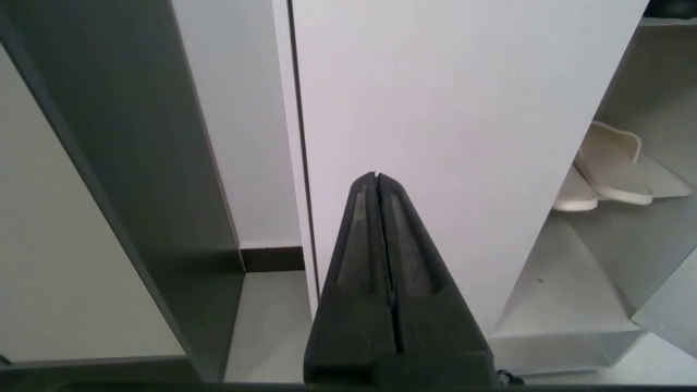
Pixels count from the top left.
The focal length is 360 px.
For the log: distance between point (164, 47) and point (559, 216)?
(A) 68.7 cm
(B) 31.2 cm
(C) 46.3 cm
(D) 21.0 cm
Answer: (A) 68.7 cm
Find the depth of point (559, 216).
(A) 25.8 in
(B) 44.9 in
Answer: (A) 25.8 in
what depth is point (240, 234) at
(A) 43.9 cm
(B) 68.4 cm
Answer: (B) 68.4 cm
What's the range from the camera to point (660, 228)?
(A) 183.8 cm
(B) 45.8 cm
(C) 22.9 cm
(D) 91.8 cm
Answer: (B) 45.8 cm
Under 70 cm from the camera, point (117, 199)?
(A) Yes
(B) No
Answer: (A) Yes
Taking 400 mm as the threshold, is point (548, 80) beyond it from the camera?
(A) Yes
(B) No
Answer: (B) No
